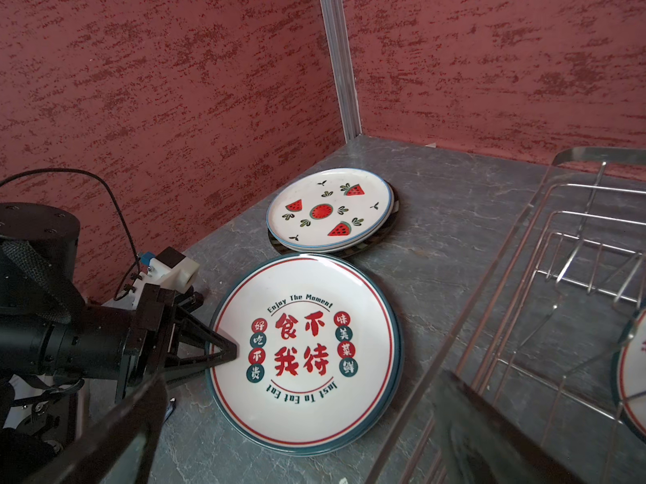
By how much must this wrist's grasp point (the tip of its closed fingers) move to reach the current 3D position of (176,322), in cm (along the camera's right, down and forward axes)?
(-13.2, 2.5, 15.8)

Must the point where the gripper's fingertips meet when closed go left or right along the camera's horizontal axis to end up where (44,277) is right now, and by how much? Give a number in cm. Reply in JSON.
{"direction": "left", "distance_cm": 18.7}

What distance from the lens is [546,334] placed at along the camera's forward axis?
11.11 inches

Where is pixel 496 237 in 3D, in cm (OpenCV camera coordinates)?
(22.4, -0.6, 38.1)

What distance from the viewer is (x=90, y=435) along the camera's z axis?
65 mm

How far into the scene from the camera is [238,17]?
501mm

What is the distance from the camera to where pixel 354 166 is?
0.615 m

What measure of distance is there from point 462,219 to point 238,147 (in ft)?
1.508

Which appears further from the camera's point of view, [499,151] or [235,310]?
[499,151]

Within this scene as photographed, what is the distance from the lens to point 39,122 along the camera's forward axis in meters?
0.374

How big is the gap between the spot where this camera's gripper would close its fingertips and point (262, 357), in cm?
22.9

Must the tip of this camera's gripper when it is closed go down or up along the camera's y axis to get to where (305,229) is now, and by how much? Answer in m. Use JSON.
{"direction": "up", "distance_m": 0.067}

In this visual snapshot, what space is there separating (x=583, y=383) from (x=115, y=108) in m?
0.679

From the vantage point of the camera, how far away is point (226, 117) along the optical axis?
0.552 meters

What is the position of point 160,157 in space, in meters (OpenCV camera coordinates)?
(-0.319, -0.154, 0.499)

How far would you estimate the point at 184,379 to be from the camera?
0.808ft

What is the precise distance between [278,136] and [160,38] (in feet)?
0.935

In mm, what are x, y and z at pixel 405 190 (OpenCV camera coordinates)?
(144, -88, 505)

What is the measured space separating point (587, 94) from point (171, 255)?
58.1 centimetres

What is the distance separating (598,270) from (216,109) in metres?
0.619

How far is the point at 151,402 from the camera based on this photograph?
0.084m

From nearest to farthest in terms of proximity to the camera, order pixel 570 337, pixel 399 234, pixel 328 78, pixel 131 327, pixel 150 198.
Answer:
pixel 131 327
pixel 570 337
pixel 399 234
pixel 150 198
pixel 328 78

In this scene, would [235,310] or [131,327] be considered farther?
[235,310]

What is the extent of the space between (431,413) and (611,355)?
15.8 centimetres

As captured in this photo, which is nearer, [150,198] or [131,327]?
[131,327]

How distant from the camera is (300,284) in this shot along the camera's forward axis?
351 millimetres

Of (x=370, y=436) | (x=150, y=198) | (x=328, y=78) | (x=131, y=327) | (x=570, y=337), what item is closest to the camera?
(x=131, y=327)
